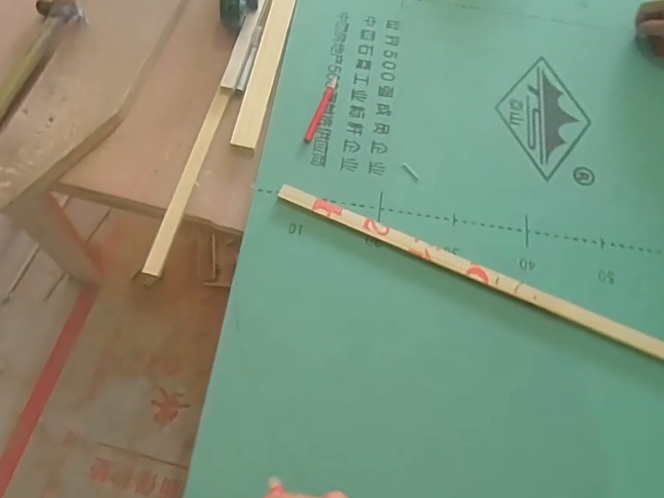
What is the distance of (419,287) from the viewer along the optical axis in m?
0.683

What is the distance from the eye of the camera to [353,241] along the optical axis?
0.674 m

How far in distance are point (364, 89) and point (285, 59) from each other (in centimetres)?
12.9

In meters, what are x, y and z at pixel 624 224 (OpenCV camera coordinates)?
(0.396, -0.034, 0.705)

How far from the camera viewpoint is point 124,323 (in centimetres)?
136.7

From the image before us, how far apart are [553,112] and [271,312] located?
1.653 ft

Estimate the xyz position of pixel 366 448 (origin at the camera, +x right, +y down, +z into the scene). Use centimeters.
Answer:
(4.6, 27.1, 70.8)

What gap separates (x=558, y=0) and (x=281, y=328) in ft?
2.290

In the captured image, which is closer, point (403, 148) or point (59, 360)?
point (403, 148)

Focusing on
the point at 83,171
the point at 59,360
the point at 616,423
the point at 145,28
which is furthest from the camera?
the point at 59,360

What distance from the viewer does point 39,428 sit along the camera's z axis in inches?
49.12

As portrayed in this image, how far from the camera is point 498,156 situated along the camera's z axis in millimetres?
735

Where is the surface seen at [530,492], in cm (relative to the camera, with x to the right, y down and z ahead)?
(23.2, 28.6, 61.2)

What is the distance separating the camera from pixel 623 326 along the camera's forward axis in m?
0.644

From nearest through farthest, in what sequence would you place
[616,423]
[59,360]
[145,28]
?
[616,423] < [145,28] < [59,360]

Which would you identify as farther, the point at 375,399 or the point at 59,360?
the point at 59,360

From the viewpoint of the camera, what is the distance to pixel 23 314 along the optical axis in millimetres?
1361

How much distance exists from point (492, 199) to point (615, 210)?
0.168 metres

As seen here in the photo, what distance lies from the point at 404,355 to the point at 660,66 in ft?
2.004

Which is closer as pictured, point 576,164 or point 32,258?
point 576,164

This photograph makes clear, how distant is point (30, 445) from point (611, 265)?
4.223ft

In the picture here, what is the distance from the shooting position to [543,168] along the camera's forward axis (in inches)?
28.77

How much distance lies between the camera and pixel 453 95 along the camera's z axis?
77.6 centimetres
